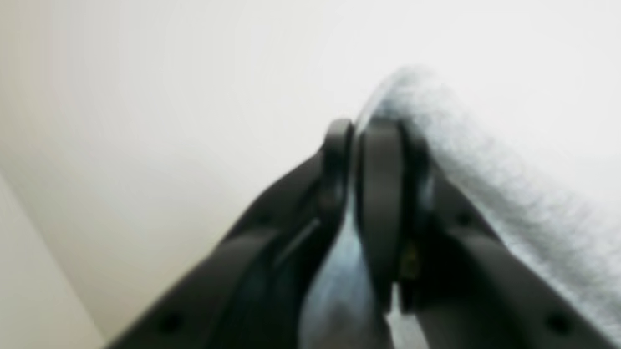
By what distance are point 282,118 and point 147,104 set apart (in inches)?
6.20

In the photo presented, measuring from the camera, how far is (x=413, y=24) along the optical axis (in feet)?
1.53

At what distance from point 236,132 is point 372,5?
0.21 metres

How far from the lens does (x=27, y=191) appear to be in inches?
24.66

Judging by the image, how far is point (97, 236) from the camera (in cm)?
64.2

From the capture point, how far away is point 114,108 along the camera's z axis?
1.832 ft

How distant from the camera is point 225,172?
57.2 centimetres

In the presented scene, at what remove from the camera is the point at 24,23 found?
53.0 cm

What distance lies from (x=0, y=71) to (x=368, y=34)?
416 millimetres

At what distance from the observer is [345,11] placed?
47.5cm

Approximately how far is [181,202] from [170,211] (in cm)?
2.1

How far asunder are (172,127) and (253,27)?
6.13 inches

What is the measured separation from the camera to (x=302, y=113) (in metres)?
0.53

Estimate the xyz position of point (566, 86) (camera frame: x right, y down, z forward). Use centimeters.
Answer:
(27.5, -9.5, 45.8)

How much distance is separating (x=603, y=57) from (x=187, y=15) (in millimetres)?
445

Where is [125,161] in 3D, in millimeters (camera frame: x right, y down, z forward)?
(-221, -16, 586)

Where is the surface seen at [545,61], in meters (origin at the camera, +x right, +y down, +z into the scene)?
(0.249, -0.120, 0.453)

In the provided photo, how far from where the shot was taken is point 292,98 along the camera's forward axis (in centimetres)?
52.3
